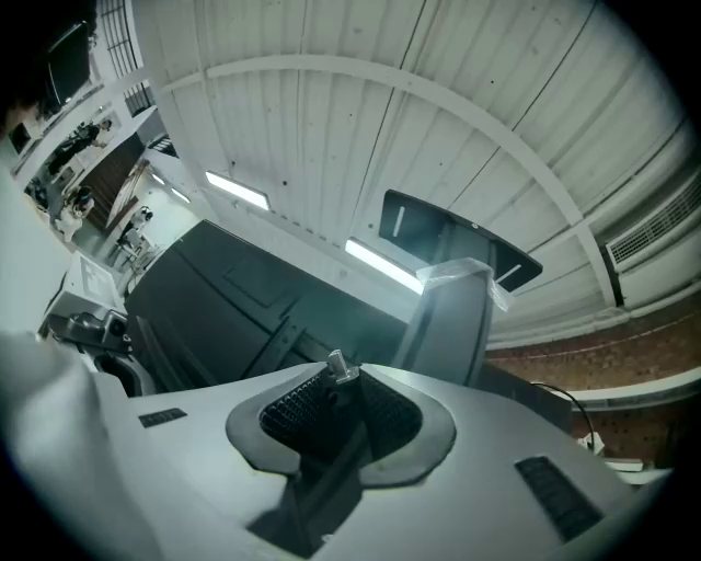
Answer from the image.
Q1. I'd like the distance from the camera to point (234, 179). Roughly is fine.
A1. Approximately 2110 millimetres.

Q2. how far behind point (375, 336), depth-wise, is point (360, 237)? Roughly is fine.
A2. Approximately 1739 millimetres.

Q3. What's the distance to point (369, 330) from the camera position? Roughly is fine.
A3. Approximately 251 millimetres.

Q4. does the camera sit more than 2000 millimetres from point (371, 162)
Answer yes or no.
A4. No.

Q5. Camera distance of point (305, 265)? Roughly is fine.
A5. Approximately 3357 millimetres.

